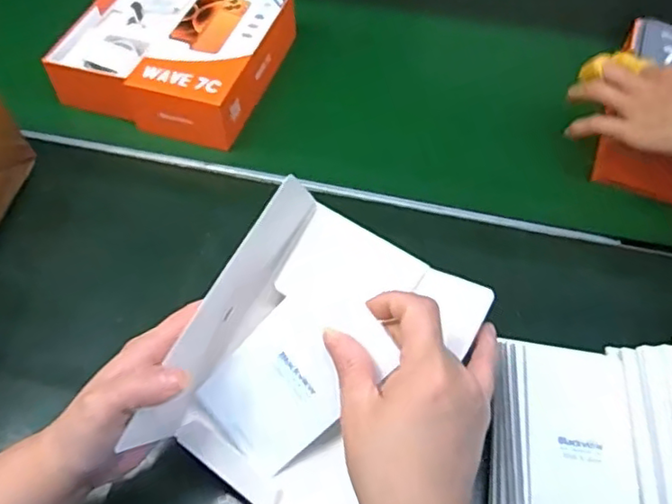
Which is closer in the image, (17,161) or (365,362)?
(365,362)

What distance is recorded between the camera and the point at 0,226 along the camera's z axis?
524 millimetres

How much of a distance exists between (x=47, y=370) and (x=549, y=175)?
0.445 metres

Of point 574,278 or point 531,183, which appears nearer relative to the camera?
point 574,278

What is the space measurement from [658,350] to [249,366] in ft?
0.844

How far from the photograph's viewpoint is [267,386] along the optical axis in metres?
0.347

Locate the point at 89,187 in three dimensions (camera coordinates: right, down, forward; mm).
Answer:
(-219, -57, 550)

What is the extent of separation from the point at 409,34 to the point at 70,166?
36.6cm

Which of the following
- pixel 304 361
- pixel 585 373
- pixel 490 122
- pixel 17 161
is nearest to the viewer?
pixel 304 361

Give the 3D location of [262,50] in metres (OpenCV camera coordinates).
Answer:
(-0.069, -0.190, 0.582)

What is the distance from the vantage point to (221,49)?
0.561 m

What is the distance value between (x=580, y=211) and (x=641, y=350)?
6.51 inches

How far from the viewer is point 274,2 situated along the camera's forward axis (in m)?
0.611

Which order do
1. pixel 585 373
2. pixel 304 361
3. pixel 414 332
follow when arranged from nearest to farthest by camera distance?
1. pixel 414 332
2. pixel 304 361
3. pixel 585 373

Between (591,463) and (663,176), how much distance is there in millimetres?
287

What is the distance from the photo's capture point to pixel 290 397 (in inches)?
13.46

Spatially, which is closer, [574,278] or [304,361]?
[304,361]

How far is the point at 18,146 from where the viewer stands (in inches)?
21.00

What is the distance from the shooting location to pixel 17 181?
530 mm

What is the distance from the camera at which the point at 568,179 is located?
554 millimetres

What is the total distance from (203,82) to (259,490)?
346 millimetres

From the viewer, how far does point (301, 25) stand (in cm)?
66.1

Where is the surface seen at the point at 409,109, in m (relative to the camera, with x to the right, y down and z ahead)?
(0.073, -0.141, 0.612)
